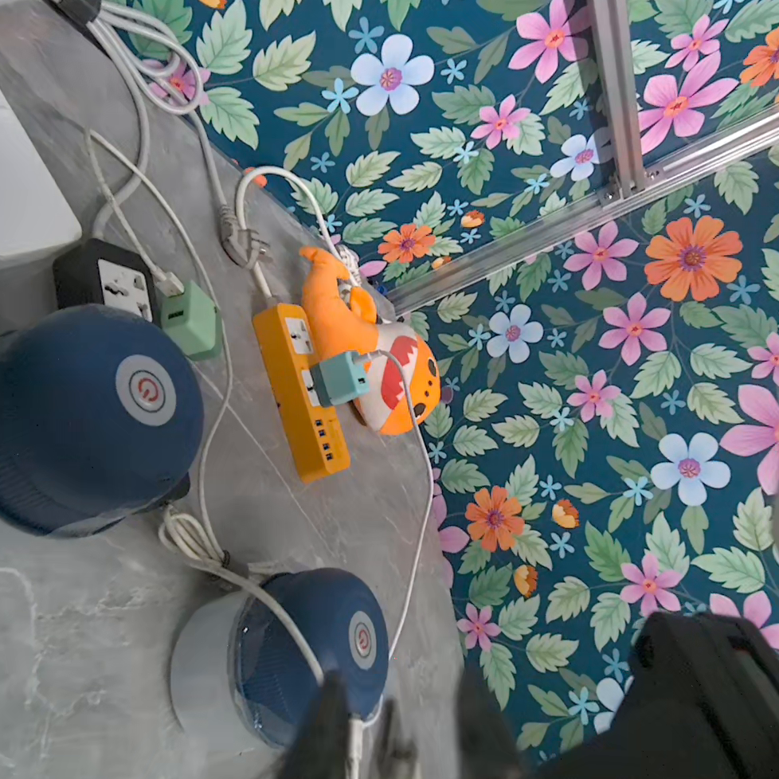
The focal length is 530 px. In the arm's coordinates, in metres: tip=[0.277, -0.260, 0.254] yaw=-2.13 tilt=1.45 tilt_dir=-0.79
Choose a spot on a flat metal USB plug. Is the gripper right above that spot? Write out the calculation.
Flat metal USB plug: pixel (393, 769)
Going straight down, the gripper lands at: (412, 692)
Gap right in the image ~ 0.002 m
Gap up in the image ~ -0.011 m
Image right, in the arm's axes = (cos(yaw), sin(yaw)) = (cos(-2.13), sin(-2.13)) = (-0.531, -0.848)
Image up, in the arm's axes = (-sin(yaw), cos(yaw)) = (0.848, -0.531)
Move = gap right * image right + gap up * image up = 0.002 * (-0.531, -0.848) + (-0.011) * (0.848, -0.531) = (-0.010, 0.004) m
Goal = tip + move = (0.277, -0.260) + (-0.010, 0.004) = (0.267, -0.256) m
Distance to move = sqrt((-0.010)**2 + 0.004**2) = 0.011 m
Lined up (within 0.02 m)? 0.011 < 0.02, so yes
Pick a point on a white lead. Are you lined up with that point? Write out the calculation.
White lead: pixel (277, 611)
Going straight down, the gripper lands at: (412, 692)
Gap right in the image ~ 0.117 m (measured parallel to the ground, though from here the point appears left of the landing spot)
Gap up in the image ~ 0.103 m
Image right, in the arm's axes = (cos(yaw), sin(yaw)) = (cos(-2.13), sin(-2.13)) = (-0.531, -0.848)
Image up, in the arm's axes = (-sin(yaw), cos(yaw)) = (0.848, -0.531)
Move = gap right * image right + gap up * image up = 0.117 * (-0.531, -0.848) + 0.103 * (0.848, -0.531) = (0.025, -0.154) m
Goal = tip + move = (0.277, -0.260) + (0.025, -0.154) = (0.302, -0.414) m
Distance to move = sqrt(0.025**2 + (-0.154)**2) = 0.156 m
Lined up (within 0.02 m)? 0.156 >= 0.02, so no
